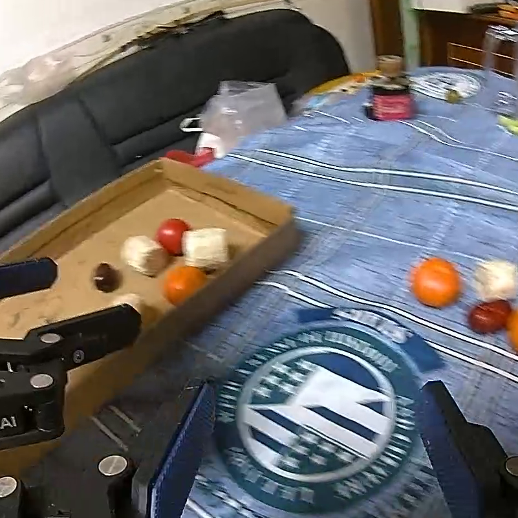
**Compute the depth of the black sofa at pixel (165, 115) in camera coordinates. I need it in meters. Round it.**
1.02 meters

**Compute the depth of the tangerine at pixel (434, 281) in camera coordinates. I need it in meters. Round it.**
0.24 meters

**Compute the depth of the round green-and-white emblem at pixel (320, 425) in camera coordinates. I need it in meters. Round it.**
0.21 meters

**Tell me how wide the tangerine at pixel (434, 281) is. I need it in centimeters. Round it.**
3 centimeters

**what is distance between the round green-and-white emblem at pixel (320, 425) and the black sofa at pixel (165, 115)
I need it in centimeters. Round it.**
108 centimeters

